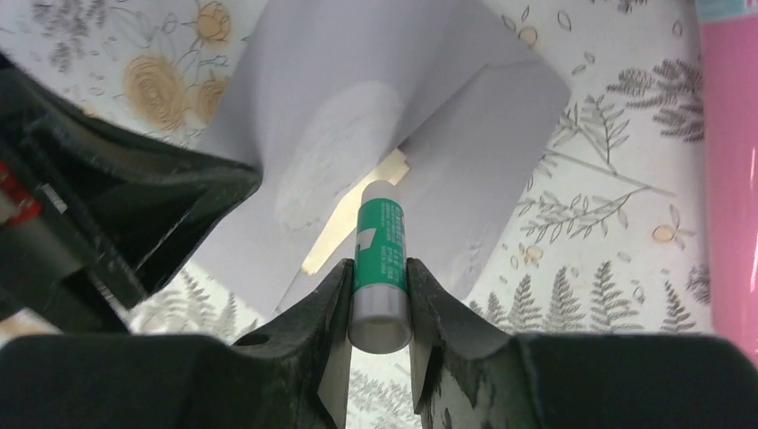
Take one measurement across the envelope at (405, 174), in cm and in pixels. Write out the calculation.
Real size ≈ 15.6 cm
Edge pixels: (229, 86), (504, 224)
Size in pixels = √((504 − 229)² + (224 − 86)²) = 308 px
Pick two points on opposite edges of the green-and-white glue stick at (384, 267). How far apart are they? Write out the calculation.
Real size ≈ 1.7 cm
Edge pixels: (355, 267), (405, 267)
Size in pixels = 405 − 355 = 50 px
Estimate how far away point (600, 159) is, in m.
0.168
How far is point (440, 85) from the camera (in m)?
0.172
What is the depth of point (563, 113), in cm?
16.4
